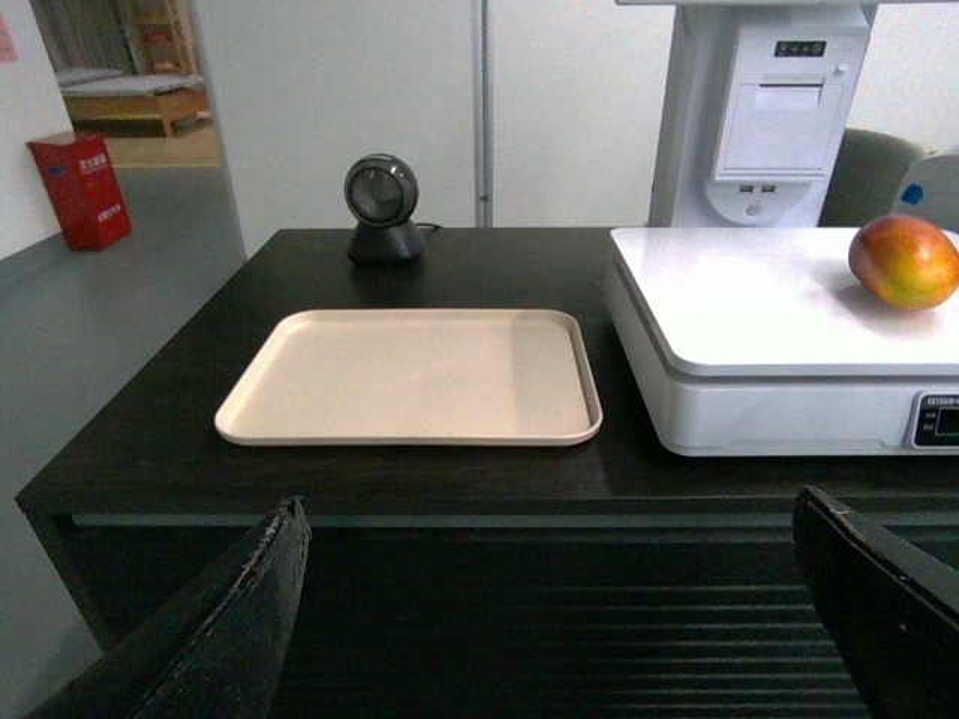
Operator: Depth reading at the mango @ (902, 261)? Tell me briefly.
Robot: The mango @ (902, 261) is at a depth of 42.2 cm.
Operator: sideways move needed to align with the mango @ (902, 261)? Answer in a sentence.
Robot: Taken left-right from the claw, the mango @ (902, 261) is located 27.9 cm right.
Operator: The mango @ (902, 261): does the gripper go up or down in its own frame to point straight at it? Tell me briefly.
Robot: You'd move down.
